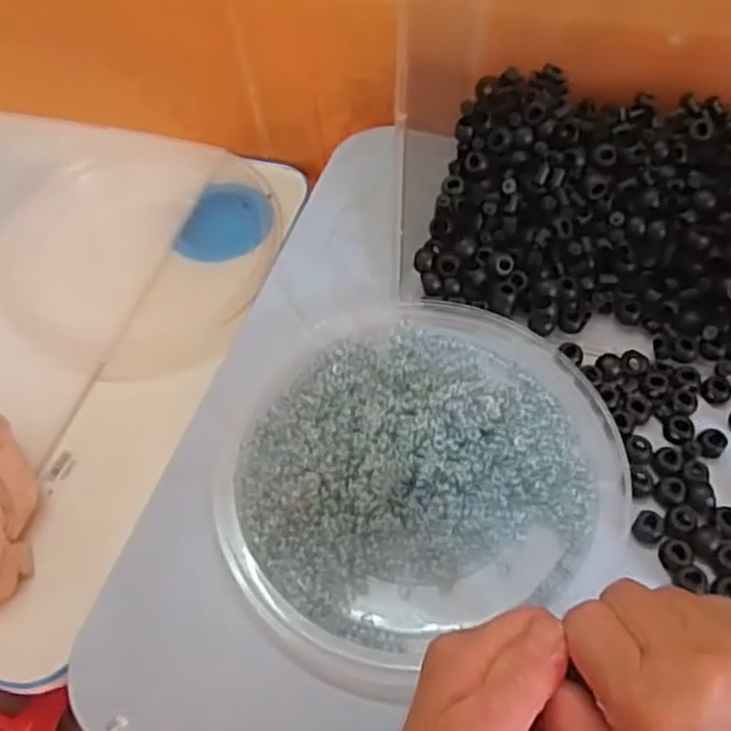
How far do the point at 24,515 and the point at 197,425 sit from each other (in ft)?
0.496

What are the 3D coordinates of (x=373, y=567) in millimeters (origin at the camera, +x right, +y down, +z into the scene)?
(4, 111, 424)

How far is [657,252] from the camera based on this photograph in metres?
0.511

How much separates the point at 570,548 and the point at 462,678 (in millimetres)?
152

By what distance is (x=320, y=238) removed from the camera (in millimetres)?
574

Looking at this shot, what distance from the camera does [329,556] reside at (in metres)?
0.423

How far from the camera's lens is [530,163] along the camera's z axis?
53.1 centimetres

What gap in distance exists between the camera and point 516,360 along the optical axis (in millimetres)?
501

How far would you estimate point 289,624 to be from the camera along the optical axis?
40.1cm

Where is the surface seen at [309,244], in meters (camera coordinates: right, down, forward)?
(-0.042, -0.090, 0.572)

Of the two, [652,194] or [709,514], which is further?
[652,194]

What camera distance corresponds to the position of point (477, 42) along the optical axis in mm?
529

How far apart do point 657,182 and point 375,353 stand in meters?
0.218

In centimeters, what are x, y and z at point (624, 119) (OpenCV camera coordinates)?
(17.4, -16.5, 51.7)

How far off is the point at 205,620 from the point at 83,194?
1.428 feet

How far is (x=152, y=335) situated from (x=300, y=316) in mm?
164

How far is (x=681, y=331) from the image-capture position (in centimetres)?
49.8

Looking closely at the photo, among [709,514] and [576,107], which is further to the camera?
[576,107]

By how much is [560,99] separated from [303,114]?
24.3 cm

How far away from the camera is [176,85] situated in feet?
2.290

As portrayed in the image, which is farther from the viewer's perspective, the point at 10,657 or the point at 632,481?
the point at 10,657
